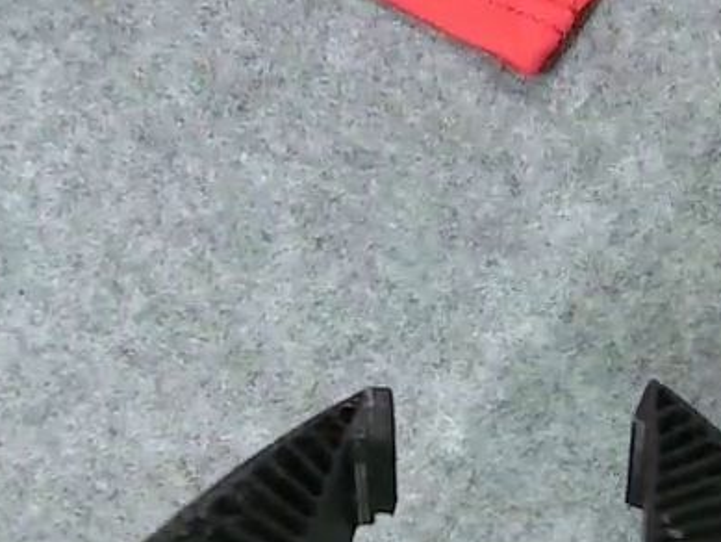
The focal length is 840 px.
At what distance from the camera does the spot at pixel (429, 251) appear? It's 8.3 in away.
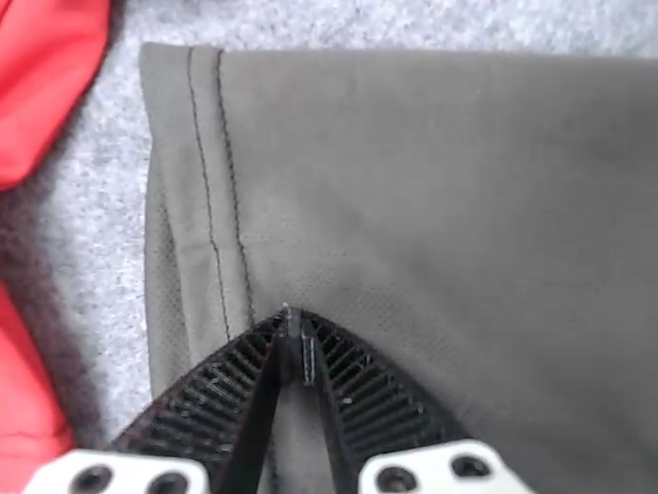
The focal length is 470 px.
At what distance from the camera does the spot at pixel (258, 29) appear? It's 4.6 in away.
